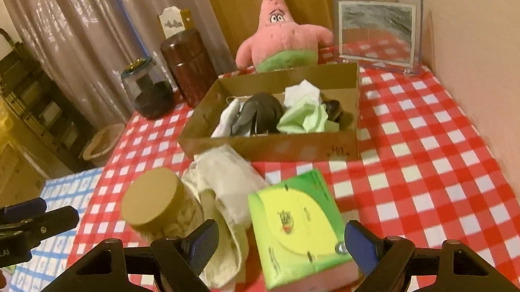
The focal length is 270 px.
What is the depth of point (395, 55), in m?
0.536
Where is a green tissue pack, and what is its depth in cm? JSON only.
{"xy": [297, 222], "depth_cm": 28.3}
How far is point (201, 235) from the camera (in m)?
0.108
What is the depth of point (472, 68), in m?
0.368
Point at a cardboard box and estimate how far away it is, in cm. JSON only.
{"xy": [338, 81], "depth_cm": 55.6}
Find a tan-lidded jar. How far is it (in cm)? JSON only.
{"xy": [158, 206], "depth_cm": 29.3}
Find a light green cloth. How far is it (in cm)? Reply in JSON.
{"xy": [305, 117], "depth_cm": 45.2}
